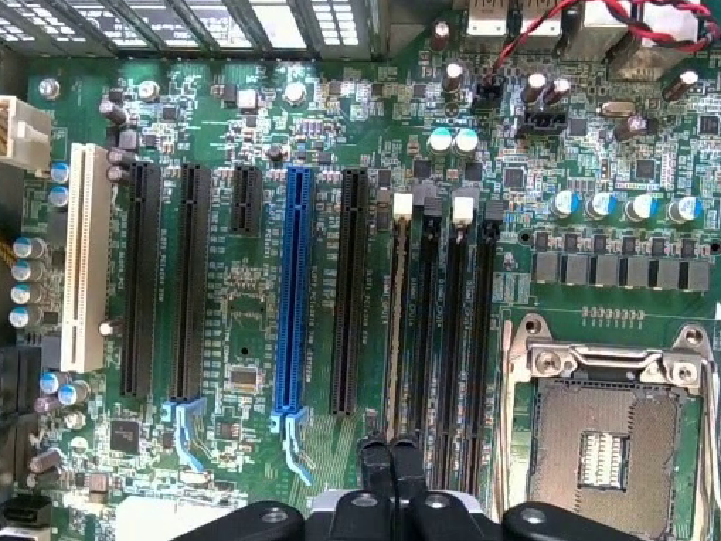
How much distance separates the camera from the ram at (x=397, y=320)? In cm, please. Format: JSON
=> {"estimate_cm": 20.4}
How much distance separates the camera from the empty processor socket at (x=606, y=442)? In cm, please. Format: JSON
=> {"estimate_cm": 20.0}
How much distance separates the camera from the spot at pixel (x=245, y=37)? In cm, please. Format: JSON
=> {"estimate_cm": 20.4}
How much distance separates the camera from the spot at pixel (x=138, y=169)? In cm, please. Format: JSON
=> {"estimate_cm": 20.9}
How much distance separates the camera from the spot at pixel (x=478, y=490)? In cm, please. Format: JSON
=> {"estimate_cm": 20.2}
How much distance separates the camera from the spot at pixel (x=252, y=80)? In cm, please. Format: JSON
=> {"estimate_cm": 21.7}
